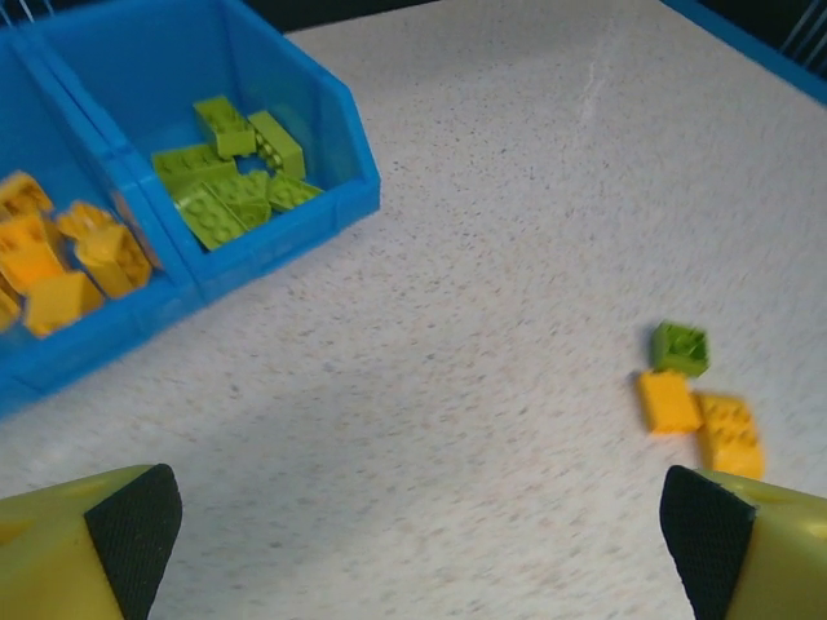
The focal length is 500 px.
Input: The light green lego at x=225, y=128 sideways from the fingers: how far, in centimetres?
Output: left 17.0 centimetres
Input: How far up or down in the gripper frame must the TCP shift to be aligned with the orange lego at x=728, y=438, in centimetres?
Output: down 14.6 centimetres
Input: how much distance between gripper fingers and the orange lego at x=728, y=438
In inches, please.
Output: 12.0 inches
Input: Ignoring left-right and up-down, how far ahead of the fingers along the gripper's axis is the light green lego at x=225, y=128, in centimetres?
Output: 38.4 centimetres
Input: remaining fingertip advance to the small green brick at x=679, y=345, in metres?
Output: 0.247 metres
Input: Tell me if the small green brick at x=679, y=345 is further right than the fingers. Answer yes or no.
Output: yes
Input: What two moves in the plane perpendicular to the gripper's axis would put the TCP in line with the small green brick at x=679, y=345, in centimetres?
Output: right 18.7 centimetres / down 11.5 centimetres
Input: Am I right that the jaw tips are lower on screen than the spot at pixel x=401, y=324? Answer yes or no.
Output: yes
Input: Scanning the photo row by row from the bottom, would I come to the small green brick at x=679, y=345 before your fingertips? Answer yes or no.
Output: no
